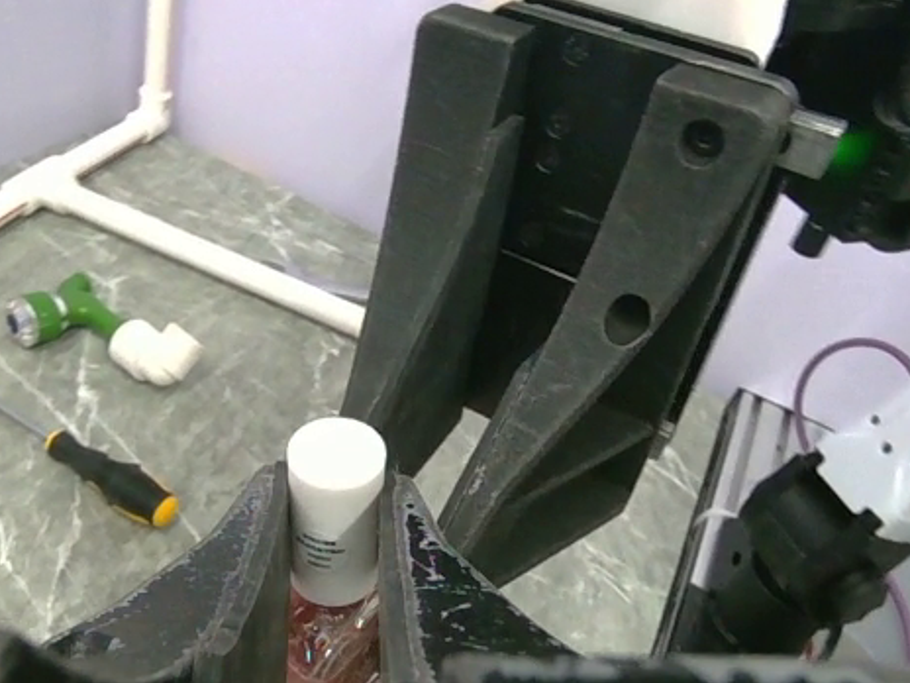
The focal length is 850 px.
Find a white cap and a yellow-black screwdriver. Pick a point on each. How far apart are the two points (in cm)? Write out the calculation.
White cap: at (338, 452), depth ≈ 13.1 cm
Yellow-black screwdriver: at (130, 491), depth ≈ 53.1 cm
Difference in the image plane ≈ 16.0 cm
Depth difference = 53.1 - 13.1 = 40.0 cm
Straight-line distance = sqrt(difference in the image plane^2 + depth difference^2) = sqrt(16.0^2 + 40.0^2) = 43.1 cm
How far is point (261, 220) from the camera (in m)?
0.845
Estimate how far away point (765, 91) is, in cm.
14.4
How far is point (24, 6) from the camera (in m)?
0.755
